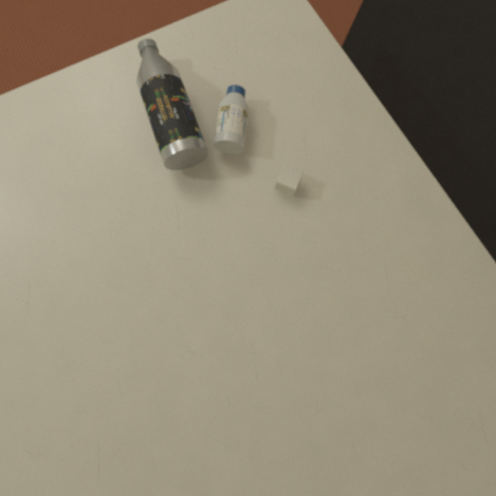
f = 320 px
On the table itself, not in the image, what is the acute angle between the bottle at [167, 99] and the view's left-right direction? 70°
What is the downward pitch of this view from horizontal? 82°
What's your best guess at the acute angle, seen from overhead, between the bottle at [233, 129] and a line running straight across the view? 84°
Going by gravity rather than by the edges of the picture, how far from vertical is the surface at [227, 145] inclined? 2°
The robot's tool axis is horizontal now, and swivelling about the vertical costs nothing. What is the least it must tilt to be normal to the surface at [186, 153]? 1°
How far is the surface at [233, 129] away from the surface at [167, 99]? 10 cm
